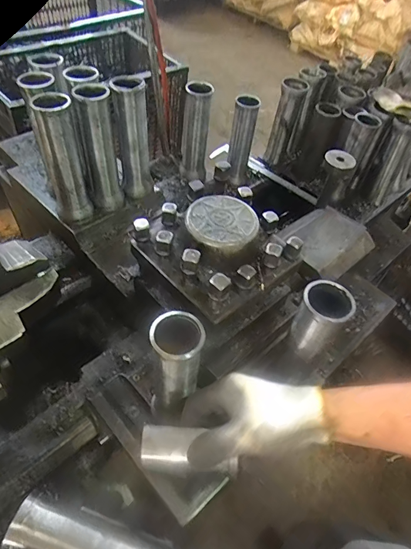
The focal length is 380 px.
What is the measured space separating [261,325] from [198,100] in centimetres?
42.1

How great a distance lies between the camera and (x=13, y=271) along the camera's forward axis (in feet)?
1.360

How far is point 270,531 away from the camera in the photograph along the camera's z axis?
1.132 meters

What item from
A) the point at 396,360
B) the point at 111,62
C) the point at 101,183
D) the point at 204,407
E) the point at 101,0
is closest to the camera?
the point at 204,407

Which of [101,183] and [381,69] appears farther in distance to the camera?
[381,69]

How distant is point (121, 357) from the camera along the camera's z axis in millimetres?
571

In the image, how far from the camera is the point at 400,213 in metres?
1.728

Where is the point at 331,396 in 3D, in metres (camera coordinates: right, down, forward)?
(0.118, 0.114, 0.355)

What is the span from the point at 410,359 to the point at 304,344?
1303 millimetres

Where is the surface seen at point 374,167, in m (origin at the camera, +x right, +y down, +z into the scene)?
(0.361, -0.228, 0.812)

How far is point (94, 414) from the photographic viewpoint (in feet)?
1.621

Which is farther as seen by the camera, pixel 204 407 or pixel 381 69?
pixel 381 69

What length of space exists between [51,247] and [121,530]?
0.450m

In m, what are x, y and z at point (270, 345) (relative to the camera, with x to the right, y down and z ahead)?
(0.091, 0.098, 0.528)

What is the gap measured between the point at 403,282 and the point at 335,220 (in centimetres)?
65.6

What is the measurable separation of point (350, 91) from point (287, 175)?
20.9 centimetres

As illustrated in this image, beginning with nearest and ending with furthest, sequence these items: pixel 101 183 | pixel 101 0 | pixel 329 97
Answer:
pixel 101 183
pixel 329 97
pixel 101 0

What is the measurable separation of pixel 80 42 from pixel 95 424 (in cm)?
195.7

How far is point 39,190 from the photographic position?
662 mm

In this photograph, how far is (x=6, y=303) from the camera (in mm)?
413

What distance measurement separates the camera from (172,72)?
66.80 inches

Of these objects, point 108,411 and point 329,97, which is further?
point 329,97

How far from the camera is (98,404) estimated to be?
49.6 centimetres
